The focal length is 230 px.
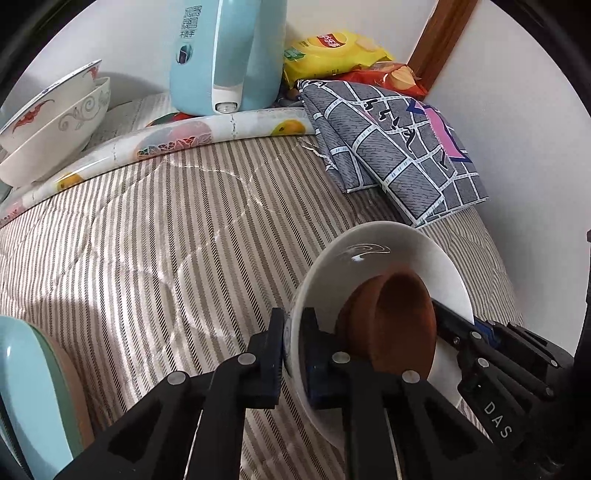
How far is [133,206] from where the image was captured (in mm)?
156

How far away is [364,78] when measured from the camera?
24.1 cm

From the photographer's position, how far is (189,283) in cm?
14.2

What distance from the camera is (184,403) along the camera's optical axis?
2.23 inches

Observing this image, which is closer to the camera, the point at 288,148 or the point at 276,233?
the point at 276,233

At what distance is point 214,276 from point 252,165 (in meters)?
0.11

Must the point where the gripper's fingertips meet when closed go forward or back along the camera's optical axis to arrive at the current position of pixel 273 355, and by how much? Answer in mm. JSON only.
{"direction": "back", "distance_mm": 50}

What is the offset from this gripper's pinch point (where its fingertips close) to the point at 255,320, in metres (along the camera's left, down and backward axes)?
(0.023, 0.006, -0.011)

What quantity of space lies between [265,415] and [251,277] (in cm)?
9.3

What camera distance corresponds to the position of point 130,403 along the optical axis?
0.10 metres

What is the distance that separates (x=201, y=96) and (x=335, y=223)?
0.645 feet

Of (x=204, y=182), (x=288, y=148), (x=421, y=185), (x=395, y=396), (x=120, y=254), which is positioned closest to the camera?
(x=395, y=396)

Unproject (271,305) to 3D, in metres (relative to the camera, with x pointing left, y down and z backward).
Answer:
(0.014, 0.032, -0.148)

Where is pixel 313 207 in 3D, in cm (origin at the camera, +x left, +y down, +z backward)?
(-1.8, -4.2, -19.3)

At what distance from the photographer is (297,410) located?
0.396ft

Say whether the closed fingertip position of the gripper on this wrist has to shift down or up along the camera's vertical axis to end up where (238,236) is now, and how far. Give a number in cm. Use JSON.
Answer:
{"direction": "up", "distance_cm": 5.0}

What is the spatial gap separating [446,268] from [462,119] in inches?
17.84

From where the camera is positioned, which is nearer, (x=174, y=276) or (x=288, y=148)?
(x=174, y=276)

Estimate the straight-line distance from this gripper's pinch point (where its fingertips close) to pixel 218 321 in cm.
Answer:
4.7

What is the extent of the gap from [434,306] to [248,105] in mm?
260

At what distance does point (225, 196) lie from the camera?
0.587ft

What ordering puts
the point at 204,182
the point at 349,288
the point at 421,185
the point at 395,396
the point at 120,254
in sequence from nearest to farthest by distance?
the point at 395,396 < the point at 349,288 < the point at 120,254 < the point at 421,185 < the point at 204,182

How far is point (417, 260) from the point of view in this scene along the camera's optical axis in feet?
0.42

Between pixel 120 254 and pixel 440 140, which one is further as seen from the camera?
pixel 440 140

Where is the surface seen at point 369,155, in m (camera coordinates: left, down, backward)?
(-0.066, -0.087, -0.173)

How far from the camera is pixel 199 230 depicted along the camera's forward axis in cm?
16.1

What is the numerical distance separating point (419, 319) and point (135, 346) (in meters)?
0.18
